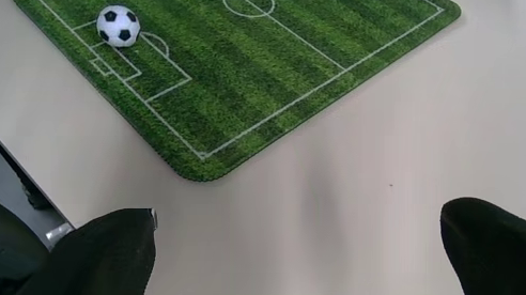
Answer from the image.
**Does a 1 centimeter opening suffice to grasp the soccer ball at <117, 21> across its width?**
No

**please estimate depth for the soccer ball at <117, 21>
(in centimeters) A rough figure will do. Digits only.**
25

